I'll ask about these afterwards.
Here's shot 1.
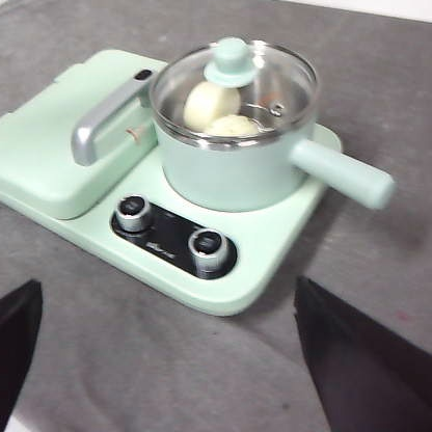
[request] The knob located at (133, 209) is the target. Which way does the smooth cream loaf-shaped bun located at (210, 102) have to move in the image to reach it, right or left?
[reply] Left.
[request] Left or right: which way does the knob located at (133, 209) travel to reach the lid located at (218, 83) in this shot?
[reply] Right.
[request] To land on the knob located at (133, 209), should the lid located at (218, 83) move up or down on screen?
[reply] Down.
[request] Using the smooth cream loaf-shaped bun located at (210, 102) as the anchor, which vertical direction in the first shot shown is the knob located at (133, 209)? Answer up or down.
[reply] Down.
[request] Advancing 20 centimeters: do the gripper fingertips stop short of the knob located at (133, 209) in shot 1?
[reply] Yes.
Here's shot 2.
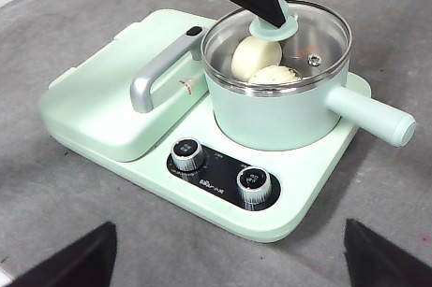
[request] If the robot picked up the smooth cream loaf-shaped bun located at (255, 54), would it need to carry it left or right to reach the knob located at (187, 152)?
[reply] Left.
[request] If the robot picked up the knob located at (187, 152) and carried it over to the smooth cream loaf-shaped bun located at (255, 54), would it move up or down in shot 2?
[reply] Up.
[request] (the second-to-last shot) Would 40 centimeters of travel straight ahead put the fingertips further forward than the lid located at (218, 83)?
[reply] Yes.
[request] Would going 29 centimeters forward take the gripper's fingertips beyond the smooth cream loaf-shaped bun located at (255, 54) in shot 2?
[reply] No.
